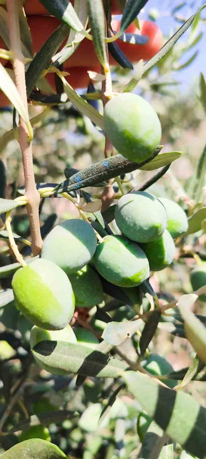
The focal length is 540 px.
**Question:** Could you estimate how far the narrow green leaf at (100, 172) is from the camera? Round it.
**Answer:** Around 20cm.

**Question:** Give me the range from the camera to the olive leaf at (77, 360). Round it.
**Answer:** Around 20cm.

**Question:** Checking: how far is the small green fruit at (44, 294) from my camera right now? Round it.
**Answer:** Around 18cm.

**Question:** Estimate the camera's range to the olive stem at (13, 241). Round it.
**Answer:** Around 20cm.

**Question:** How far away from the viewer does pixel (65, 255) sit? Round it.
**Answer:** Around 19cm.

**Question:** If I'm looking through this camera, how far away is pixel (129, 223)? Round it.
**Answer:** Around 20cm.

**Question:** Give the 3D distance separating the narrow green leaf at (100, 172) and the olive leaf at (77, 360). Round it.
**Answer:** Around 7cm.

